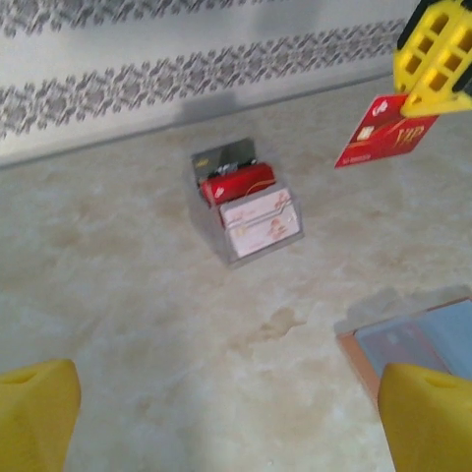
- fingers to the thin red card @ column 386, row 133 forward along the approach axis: 185 mm
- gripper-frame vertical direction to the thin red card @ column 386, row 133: up
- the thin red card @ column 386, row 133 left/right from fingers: 102 mm to the right
